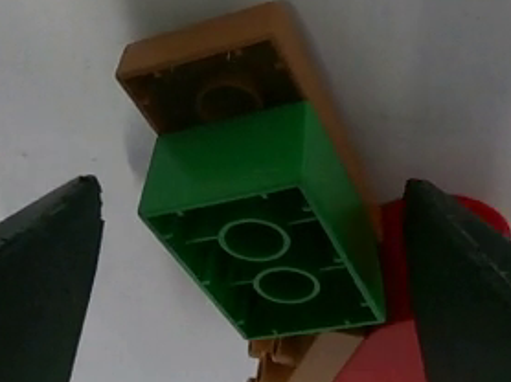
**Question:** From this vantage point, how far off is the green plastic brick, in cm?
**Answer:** The depth is 12.7 centimeters.

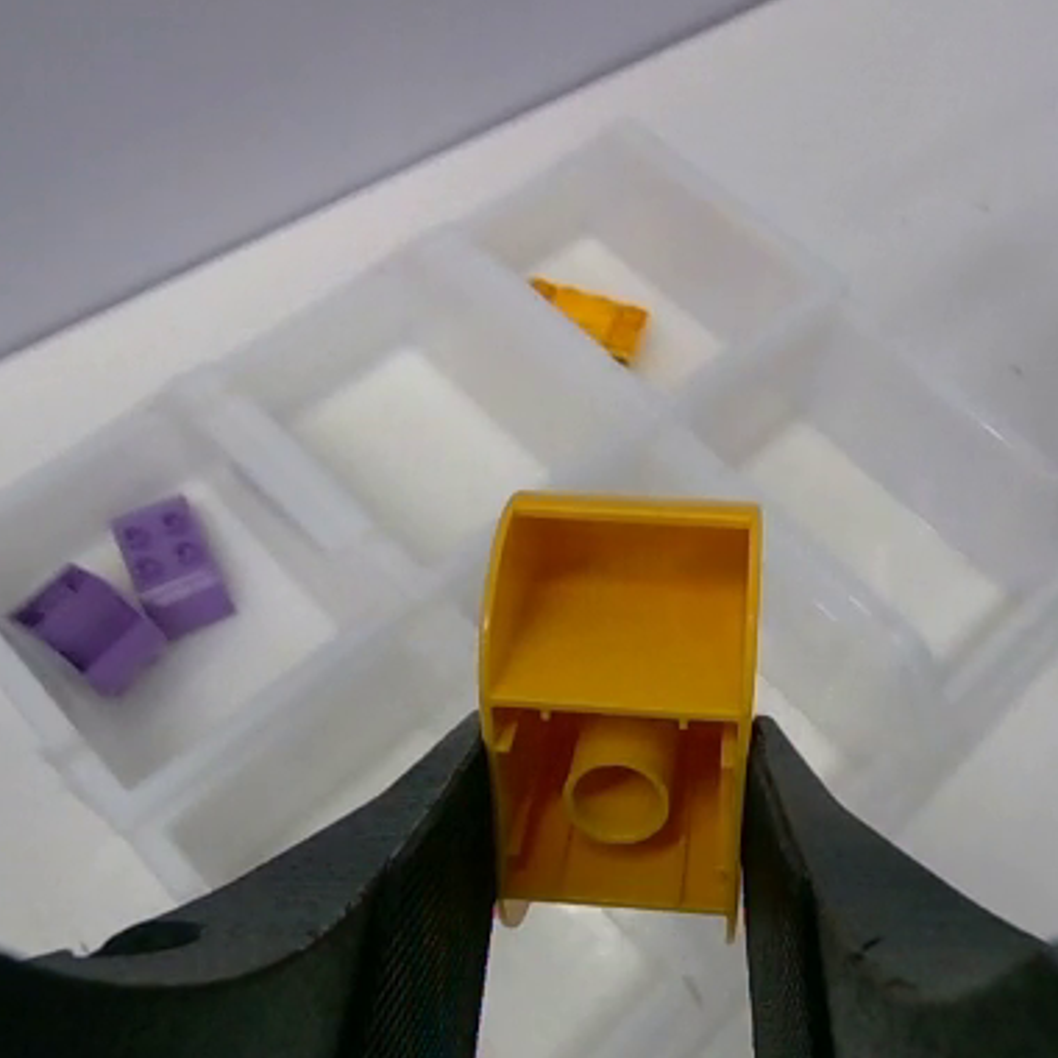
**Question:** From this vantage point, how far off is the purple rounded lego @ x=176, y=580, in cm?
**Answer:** The depth is 44.2 centimeters.

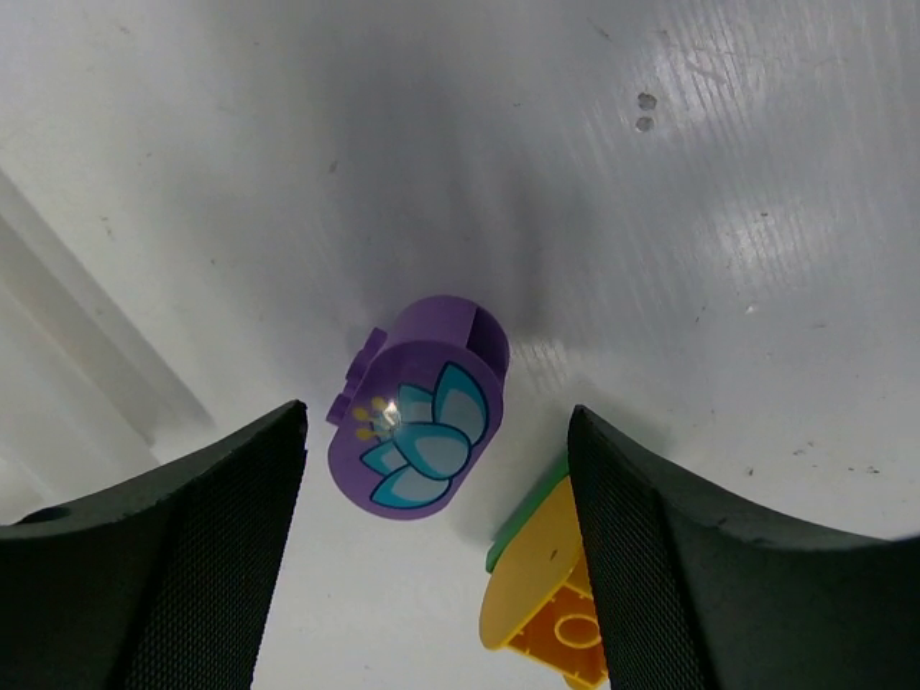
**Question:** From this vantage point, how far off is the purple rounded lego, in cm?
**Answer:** The depth is 15.0 centimeters.

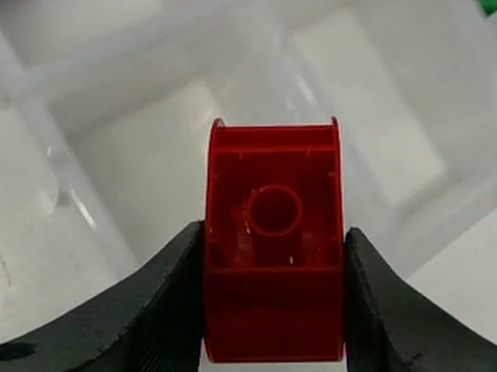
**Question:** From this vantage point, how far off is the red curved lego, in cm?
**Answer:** The depth is 14.2 centimeters.

